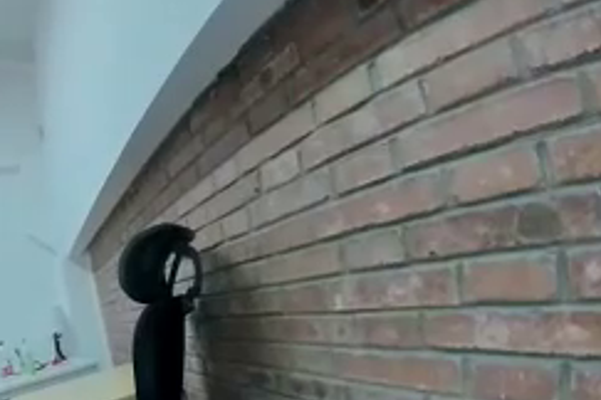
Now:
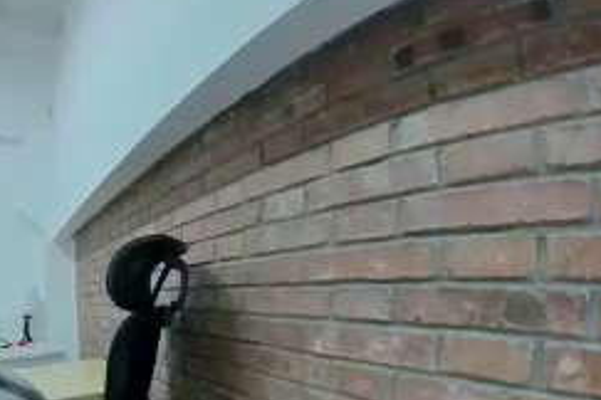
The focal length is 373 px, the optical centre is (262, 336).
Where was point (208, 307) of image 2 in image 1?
[225, 288]
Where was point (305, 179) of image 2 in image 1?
[295, 139]
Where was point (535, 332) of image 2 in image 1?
[554, 242]
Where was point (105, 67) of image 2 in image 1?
[82, 78]
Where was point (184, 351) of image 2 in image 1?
[210, 338]
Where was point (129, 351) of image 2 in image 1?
[153, 348]
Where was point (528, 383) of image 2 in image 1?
[556, 298]
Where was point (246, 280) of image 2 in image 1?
[256, 253]
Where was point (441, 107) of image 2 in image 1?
[413, 37]
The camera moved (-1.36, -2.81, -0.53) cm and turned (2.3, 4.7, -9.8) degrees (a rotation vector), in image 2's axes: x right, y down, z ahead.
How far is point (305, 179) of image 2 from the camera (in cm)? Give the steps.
In image 1: (295, 139)
Lens distortion: too large to triangulate
Depth by eye ~ 61.2 cm
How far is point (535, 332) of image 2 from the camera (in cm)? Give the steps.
In image 1: (554, 242)
Lens distortion: too large to triangulate
Depth by eye ~ 35.3 cm
